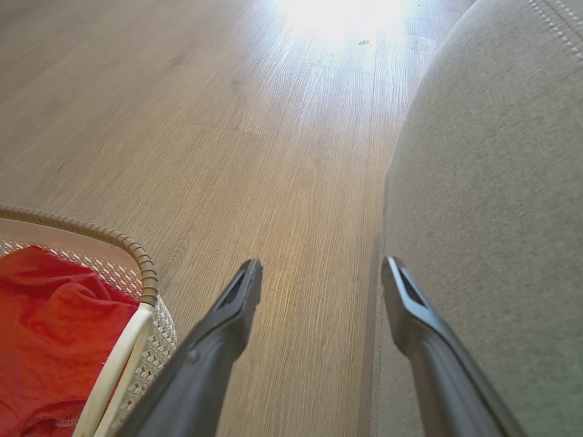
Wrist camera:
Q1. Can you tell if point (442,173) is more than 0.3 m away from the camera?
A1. no

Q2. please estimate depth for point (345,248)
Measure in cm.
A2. 44 cm

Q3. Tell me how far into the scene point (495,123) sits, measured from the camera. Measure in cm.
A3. 14 cm

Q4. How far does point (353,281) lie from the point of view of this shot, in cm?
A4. 41 cm

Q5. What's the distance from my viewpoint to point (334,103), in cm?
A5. 66 cm

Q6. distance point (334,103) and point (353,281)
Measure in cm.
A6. 42 cm

